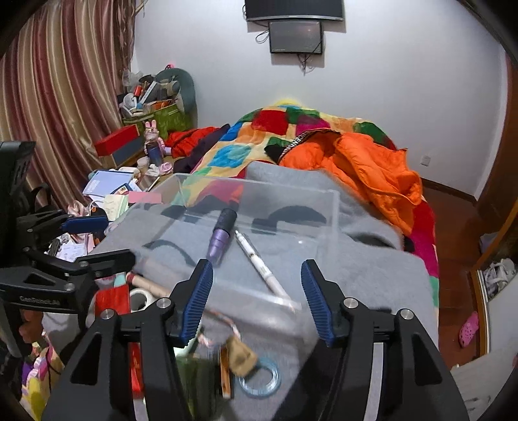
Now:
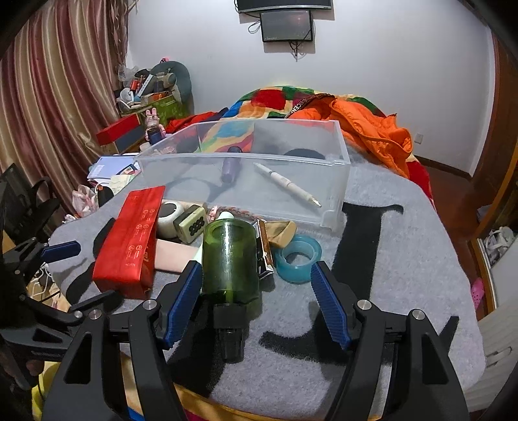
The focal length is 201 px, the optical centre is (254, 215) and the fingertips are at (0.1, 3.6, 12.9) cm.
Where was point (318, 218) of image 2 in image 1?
[292, 323]
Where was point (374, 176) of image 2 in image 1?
[369, 262]
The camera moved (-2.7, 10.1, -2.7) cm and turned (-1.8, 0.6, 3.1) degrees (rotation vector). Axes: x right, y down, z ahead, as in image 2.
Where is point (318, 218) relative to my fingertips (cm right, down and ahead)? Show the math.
Match in image 1: (292, 323)
Lens distortion: too large to triangulate
Depth ≈ 19.7 cm
Right of the camera ≈ 6.5 cm
Down from the camera ≈ 0.3 cm
Offset = (right, down, depth) − fingertips = (6.5, 0.3, 19.7) − (0.1, 3.6, 12.9) = (6.4, -3.3, 6.8) cm
Would the fingertips close on that exact spot? no
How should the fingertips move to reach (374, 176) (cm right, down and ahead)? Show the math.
Match in image 1: (369, 262)
Lens distortion: too large to triangulate
Depth ≈ 25.7 cm
Right of the camera ≈ 17.9 cm
Down from the camera ≈ -5.8 cm
Offset = (right, down, depth) − fingertips = (17.9, -5.8, 25.7) − (0.1, 3.6, 12.9) = (17.8, -9.4, 12.8) cm
Would the fingertips close on that exact spot? no
